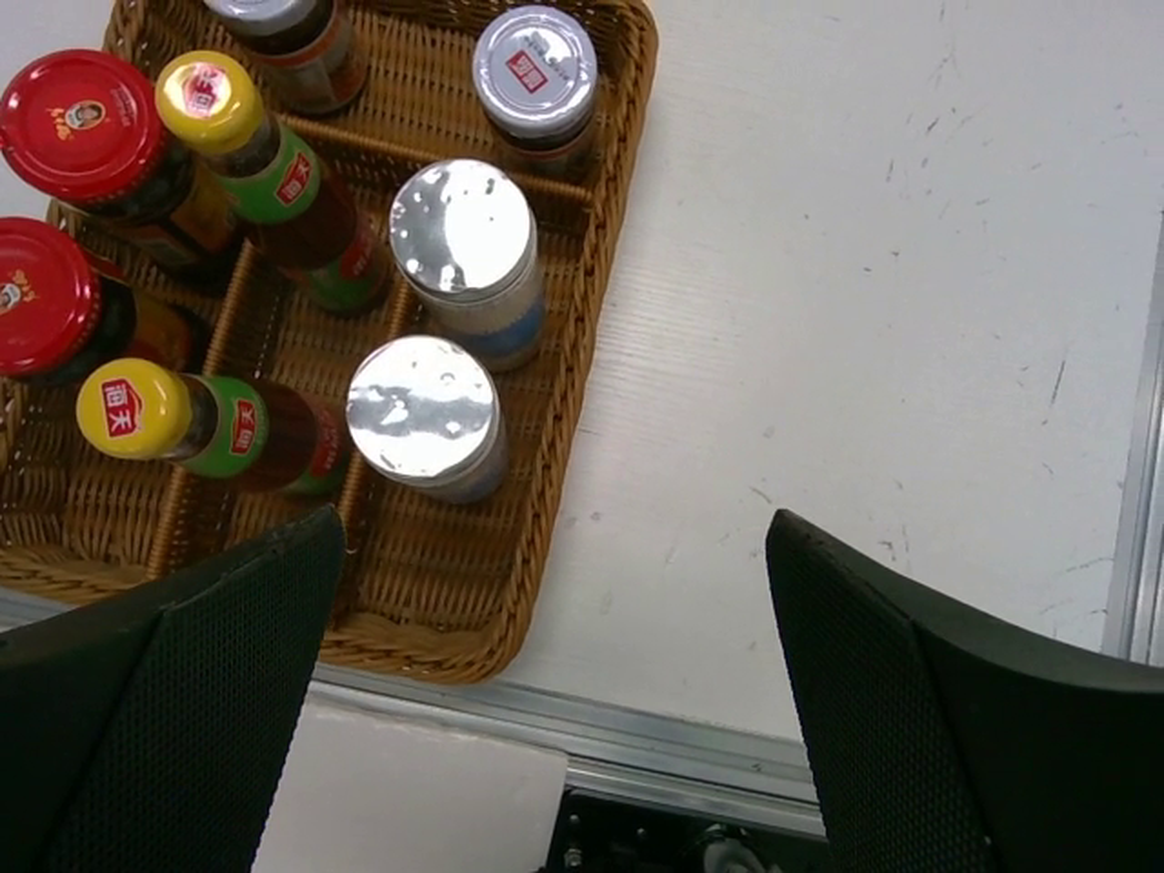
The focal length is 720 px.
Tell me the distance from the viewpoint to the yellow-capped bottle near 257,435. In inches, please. 11.3 inches
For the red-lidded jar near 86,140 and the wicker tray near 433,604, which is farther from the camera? the wicker tray
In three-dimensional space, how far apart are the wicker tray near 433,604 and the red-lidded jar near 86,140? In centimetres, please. 27.8 centimetres
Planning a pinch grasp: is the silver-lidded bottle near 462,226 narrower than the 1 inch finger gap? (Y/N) N
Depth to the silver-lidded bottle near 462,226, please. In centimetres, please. 28.2 centimetres
